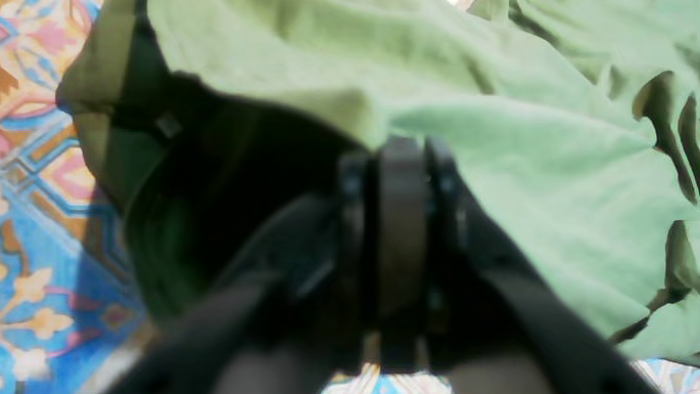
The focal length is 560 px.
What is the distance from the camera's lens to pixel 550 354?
0.216 ft

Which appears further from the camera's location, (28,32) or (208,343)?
(28,32)

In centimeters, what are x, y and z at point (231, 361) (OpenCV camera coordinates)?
(-1.4, 2.0, 6.9)

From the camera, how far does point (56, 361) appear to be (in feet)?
0.82

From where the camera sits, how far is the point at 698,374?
436 mm

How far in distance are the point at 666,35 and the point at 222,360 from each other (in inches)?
22.26

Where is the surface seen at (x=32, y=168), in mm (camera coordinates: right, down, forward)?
(-142, -13, 264)

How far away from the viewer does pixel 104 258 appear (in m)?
0.27

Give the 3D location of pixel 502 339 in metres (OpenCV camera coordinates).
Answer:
(0.022, 0.020, 0.077)

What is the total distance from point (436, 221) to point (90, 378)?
0.712ft

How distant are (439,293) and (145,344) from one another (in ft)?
0.68

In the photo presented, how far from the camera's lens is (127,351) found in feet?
0.86

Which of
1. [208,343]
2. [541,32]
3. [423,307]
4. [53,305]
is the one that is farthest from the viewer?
[541,32]

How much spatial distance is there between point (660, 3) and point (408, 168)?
20.94 inches

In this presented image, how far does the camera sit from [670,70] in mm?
481

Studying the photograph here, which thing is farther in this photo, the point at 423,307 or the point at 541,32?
the point at 541,32

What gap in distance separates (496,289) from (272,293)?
32 mm

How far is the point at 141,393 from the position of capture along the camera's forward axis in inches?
2.53

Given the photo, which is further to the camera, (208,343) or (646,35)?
(646,35)

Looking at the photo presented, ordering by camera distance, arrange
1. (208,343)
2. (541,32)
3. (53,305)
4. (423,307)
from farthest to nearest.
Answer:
(541,32), (53,305), (423,307), (208,343)

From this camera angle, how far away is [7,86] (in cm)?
26.6

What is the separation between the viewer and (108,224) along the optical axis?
0.27 metres

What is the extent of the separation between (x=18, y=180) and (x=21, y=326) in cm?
6.4
